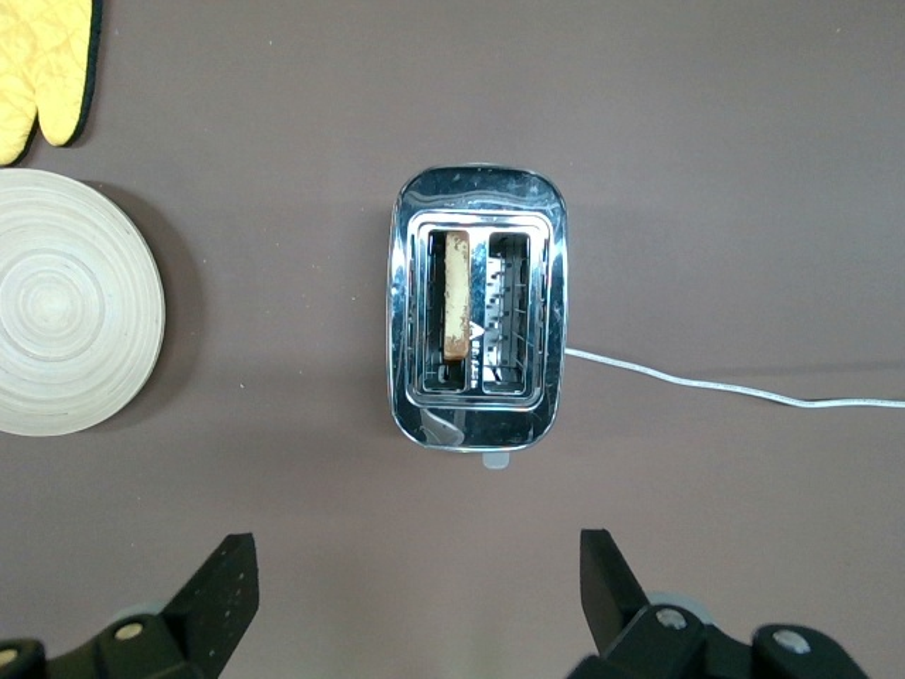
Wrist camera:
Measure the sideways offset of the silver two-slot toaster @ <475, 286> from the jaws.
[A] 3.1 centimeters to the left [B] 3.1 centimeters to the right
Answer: [B]
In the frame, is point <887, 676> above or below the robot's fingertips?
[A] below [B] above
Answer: [A]
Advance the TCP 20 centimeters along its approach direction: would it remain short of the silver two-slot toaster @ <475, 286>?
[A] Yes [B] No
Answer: [A]
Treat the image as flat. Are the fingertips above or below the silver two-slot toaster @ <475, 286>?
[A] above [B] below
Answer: [B]
